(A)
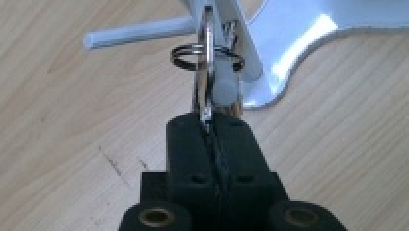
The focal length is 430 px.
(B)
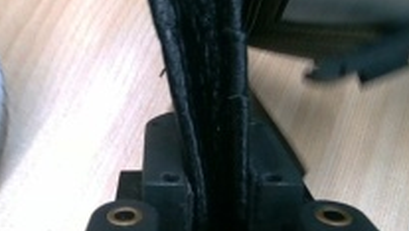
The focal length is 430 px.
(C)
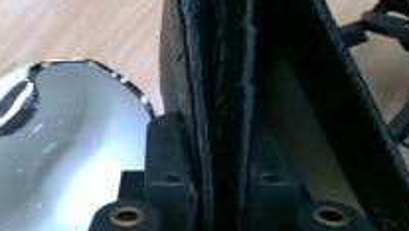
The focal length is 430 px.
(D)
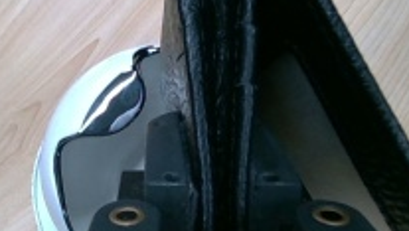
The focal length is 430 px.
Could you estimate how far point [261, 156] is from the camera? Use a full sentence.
The z-distance from the camera to point [261, 156] is 0.090 m.

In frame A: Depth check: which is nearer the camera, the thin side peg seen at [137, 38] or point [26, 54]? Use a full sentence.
The nearer to the camera, of the thin side peg seen at [137, 38] and point [26, 54], is the thin side peg seen at [137, 38].

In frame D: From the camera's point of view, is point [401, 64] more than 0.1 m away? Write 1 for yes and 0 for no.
1

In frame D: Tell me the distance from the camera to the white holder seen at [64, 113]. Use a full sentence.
The camera sees the white holder seen at [64, 113] at a depth of 0.216 m.

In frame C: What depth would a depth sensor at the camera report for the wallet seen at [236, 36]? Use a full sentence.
Looking through the camera, the wallet seen at [236, 36] is about 0.093 m away.

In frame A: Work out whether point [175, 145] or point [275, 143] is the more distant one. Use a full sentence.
For point [175, 145] versus point [275, 143], the deeper object is point [275, 143].

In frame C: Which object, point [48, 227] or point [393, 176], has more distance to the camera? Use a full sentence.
Of the pair point [48, 227] and point [393, 176], the one farther out is point [48, 227].

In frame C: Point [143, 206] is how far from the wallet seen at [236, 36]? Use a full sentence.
The distance of the wallet seen at [236, 36] from point [143, 206] is about 0.041 m.

